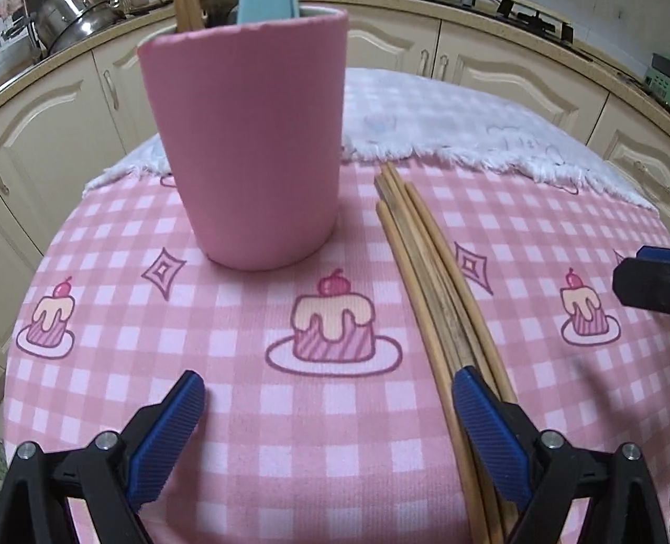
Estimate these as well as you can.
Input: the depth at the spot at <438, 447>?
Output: Around 4.1 inches
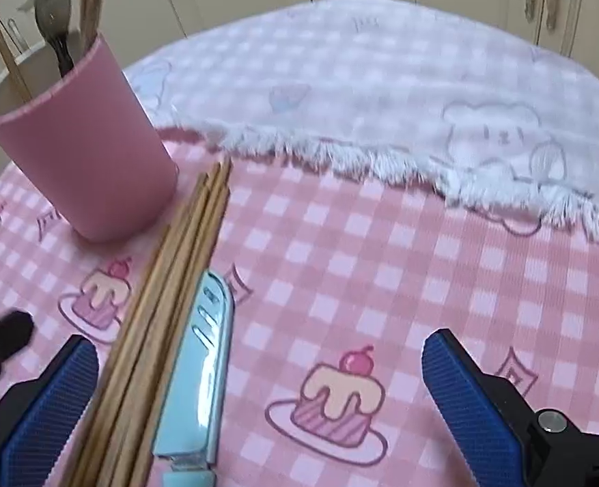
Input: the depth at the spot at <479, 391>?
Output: Around 3.5 inches
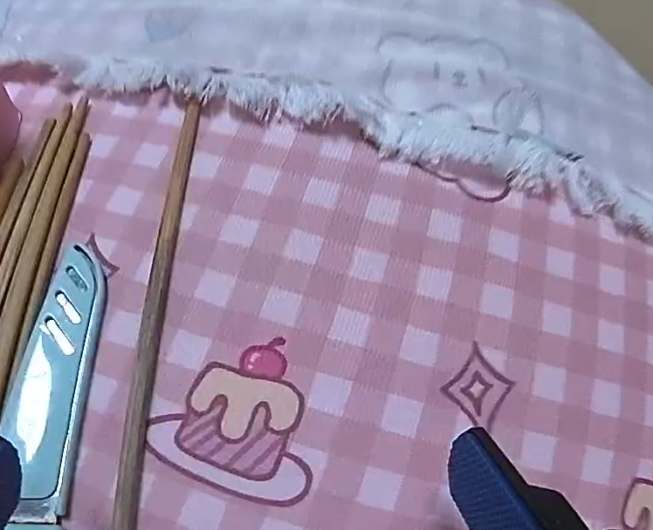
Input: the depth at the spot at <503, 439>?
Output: Around 6.4 inches
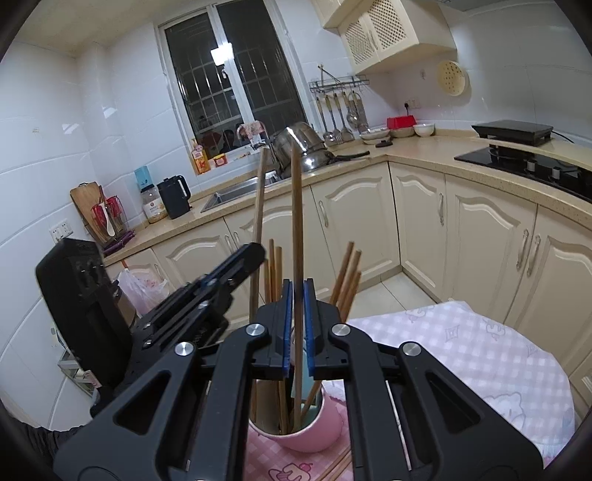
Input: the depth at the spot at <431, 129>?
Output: Around 48.2 inches
